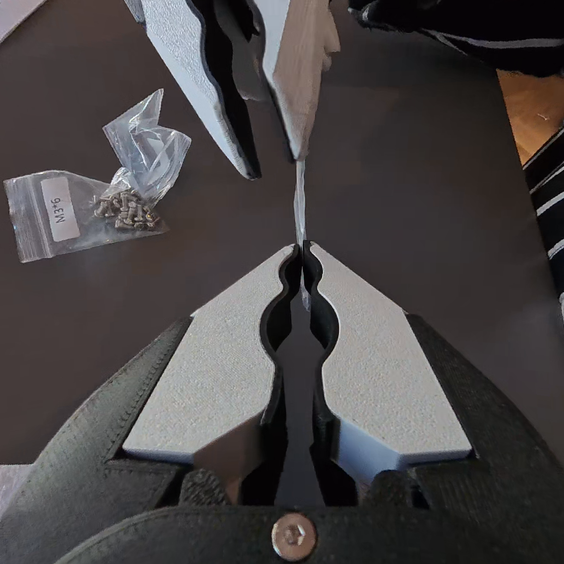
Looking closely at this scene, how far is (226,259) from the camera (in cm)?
18.4

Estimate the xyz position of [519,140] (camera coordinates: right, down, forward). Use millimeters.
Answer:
(1255, -743, 1852)

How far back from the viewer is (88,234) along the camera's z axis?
0.164 meters

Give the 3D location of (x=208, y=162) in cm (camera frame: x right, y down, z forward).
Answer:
(-4.0, -6.7, 20.8)

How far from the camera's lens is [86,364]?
152 millimetres

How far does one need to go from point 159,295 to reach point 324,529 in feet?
0.448

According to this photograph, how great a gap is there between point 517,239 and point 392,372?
200 mm

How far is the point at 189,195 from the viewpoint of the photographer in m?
0.196

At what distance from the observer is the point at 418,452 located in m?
0.063

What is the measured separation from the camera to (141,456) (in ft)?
0.218

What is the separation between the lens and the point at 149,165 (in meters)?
0.178

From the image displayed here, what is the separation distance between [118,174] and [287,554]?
0.577 feet

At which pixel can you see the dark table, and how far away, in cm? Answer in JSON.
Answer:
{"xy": [389, 221], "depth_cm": 21.2}

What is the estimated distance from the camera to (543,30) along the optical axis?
224 mm
